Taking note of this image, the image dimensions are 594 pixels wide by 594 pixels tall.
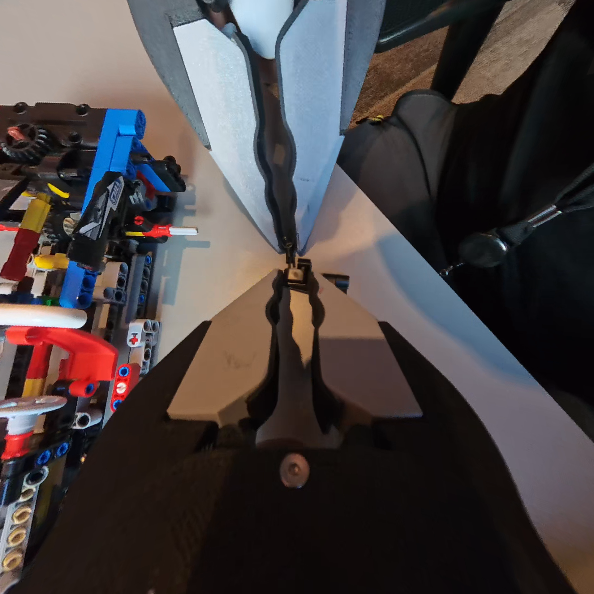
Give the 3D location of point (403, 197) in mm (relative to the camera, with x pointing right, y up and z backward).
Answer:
(117, 108, -272)

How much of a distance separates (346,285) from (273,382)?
0.09m

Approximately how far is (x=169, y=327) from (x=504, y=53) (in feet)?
5.17

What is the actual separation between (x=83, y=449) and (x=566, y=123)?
1.120 feet

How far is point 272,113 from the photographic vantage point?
178 mm

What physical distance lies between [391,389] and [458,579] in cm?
3.6

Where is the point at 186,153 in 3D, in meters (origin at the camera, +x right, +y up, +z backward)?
(-0.078, 0.101, -0.176)

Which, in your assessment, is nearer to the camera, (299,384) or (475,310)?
(299,384)

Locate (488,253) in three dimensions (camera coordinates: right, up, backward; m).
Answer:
(0.134, 0.030, -0.174)

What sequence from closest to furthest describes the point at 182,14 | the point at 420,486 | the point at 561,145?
the point at 420,486 → the point at 182,14 → the point at 561,145

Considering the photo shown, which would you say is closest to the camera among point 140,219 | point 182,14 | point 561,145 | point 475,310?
point 182,14

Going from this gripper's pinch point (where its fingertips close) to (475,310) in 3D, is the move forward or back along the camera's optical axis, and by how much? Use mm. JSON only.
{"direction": "forward", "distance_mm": 90}

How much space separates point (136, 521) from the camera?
0.142ft

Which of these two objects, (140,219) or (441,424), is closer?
(441,424)

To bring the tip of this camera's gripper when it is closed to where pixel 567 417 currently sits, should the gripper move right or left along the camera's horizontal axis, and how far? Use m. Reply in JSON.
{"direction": "right", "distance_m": 0.153}

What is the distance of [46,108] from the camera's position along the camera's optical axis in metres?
0.13

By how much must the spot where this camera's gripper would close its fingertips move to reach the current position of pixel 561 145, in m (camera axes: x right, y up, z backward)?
(0.170, 0.082, -0.008)

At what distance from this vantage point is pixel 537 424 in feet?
0.46

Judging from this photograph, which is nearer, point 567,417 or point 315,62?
point 315,62

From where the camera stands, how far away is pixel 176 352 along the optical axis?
82mm

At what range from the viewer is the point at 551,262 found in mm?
174

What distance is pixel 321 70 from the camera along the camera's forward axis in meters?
0.10

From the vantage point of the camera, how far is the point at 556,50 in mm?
162

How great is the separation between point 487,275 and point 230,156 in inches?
8.78

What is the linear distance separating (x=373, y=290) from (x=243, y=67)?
4.92 inches

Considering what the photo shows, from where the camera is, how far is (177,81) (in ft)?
0.33

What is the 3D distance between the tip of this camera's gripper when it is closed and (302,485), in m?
0.12
